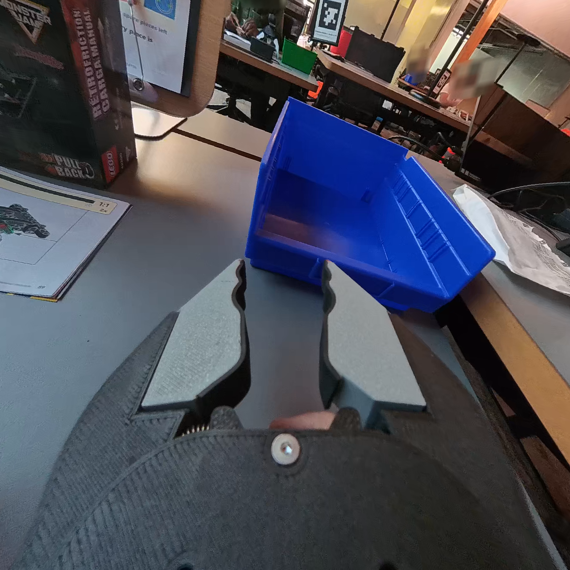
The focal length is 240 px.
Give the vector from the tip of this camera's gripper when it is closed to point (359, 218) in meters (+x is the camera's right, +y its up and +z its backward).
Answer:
(0.124, 0.098, -0.247)

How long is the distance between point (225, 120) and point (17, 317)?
1.676 ft

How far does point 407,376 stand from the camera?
0.069 m

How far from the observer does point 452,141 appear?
1.566 meters

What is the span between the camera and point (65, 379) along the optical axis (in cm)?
13.8

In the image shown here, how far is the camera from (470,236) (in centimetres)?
23.2

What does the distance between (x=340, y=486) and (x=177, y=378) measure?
0.158ft

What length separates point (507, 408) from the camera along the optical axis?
104.0 centimetres

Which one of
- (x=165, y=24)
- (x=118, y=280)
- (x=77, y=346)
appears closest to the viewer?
(x=77, y=346)

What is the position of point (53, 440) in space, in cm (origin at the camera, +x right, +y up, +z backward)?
(-11.7, -7.8, -12.1)

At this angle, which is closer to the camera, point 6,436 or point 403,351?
point 403,351

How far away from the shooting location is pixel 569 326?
0.772 ft

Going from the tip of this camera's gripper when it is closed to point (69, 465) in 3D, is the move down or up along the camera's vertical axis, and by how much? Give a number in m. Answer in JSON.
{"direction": "down", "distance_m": 0.052}

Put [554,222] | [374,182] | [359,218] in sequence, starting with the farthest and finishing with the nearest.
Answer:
[554,222] > [374,182] > [359,218]

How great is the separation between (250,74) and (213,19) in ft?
4.446

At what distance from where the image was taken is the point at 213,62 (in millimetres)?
293

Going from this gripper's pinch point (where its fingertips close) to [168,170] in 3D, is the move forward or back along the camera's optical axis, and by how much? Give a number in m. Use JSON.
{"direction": "forward", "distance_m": 0.160}

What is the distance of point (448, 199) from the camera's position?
0.901 ft

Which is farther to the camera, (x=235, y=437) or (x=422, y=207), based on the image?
(x=422, y=207)

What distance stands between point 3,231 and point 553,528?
1.695 ft

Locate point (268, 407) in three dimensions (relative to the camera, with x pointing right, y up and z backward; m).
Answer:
(-0.011, -0.084, -0.164)

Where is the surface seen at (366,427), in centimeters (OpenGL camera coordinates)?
(2.3, -4.0, -6.6)

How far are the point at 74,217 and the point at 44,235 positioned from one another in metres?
0.031

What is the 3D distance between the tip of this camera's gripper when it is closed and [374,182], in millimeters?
362

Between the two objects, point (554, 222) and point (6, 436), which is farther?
point (554, 222)

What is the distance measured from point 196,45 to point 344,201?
0.946ft

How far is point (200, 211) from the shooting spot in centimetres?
27.8
